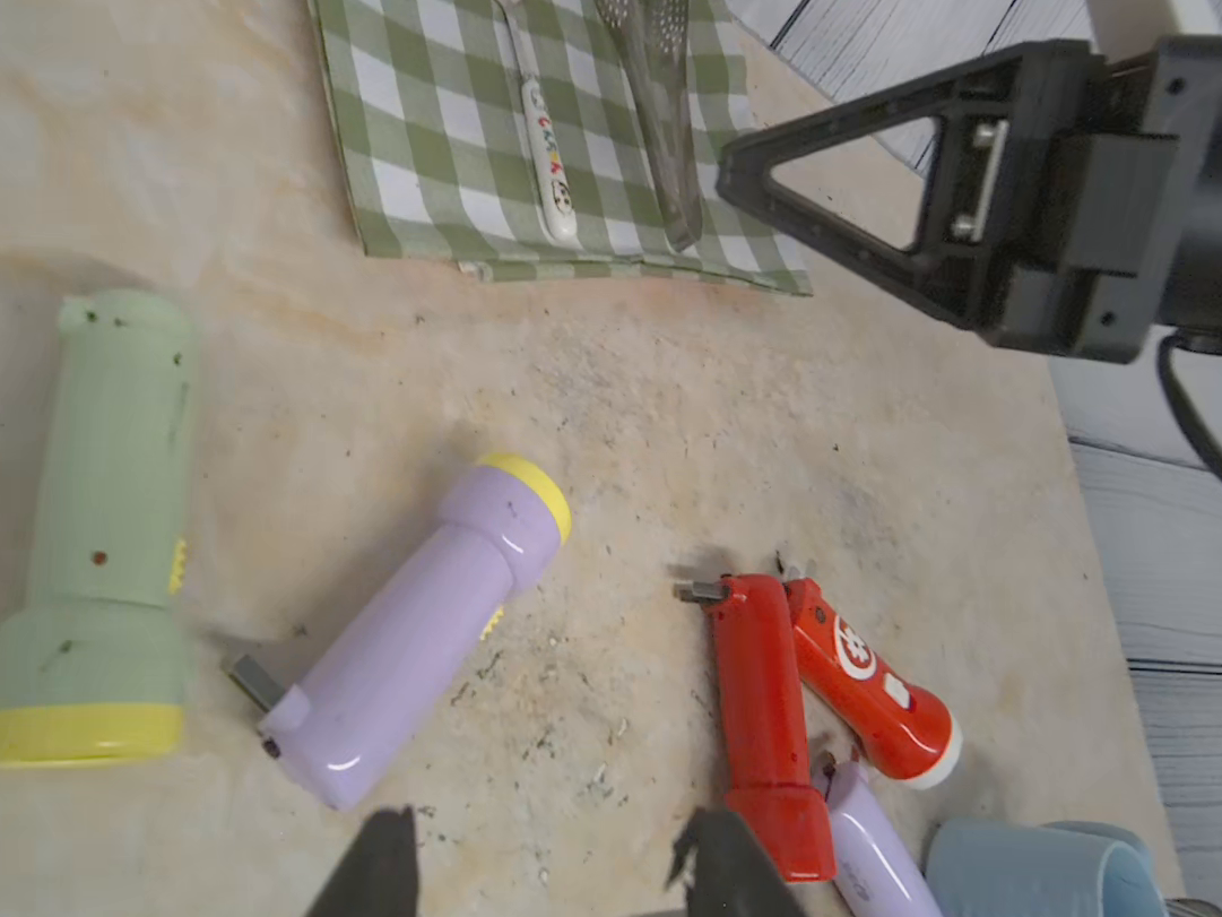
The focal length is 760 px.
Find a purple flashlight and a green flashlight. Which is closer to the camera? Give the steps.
Purple flashlight: at (419, 620), depth ≈ 23.9 cm
Green flashlight: at (92, 528), depth ≈ 18.9 cm
Comparison: 18.9 < 23.9
Closer: green flashlight
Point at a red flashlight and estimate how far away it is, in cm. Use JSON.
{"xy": [760, 715], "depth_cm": 32.8}
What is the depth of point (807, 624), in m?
0.367
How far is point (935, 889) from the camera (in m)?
0.399
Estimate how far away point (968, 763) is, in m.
0.468
